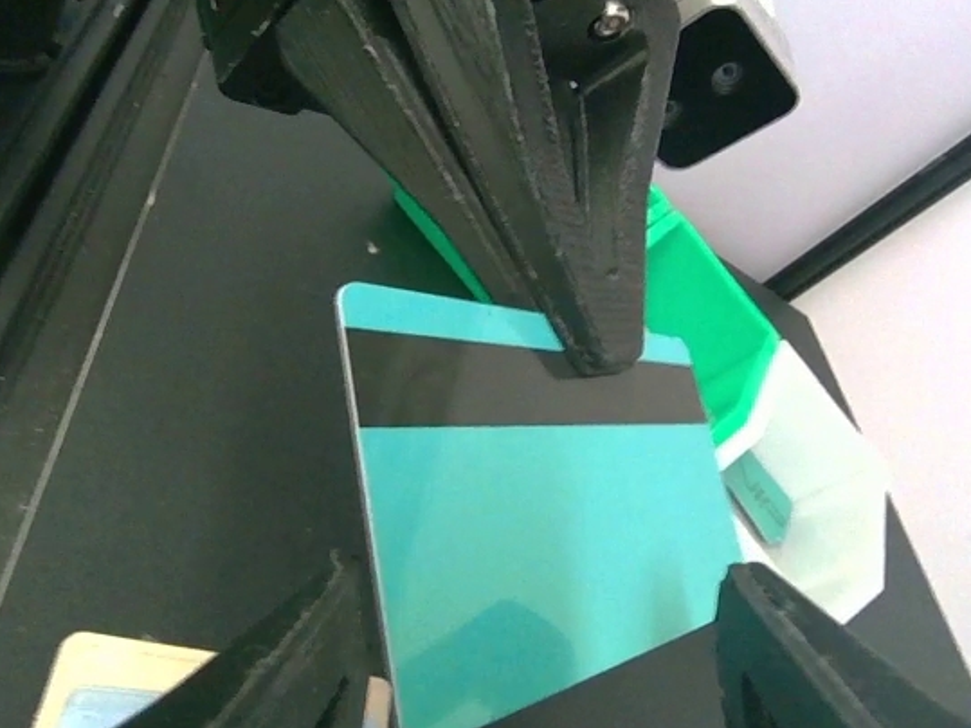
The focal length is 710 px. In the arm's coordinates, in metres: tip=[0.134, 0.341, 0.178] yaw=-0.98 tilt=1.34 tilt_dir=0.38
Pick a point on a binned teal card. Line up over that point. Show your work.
Binned teal card: pixel (550, 509)
Going straight down, the gripper lands at: (544, 602)
Gap right in the image ≈ -0.004 m
Gap up in the image ≈ 0.011 m
Image right, in the arm's axes = (cos(yaw), sin(yaw)) = (cos(-0.98), sin(-0.98)) = (0.557, -0.830)
Image up, in the arm's axes = (-sin(yaw), cos(yaw)) = (0.830, 0.557)
Move = gap right * image right + gap up * image up = -0.004 * (0.557, -0.830) + 0.011 * (0.830, 0.557) = (0.007, 0.009) m
Target = tip + move = (0.134, 0.341) + (0.007, 0.009) = (0.141, 0.350) m
Length of the move = sqrt(0.007^2 + 0.009^2) = 0.011 m
Already lined up (within 0.02 m)? 0.011 < 0.02, so yes
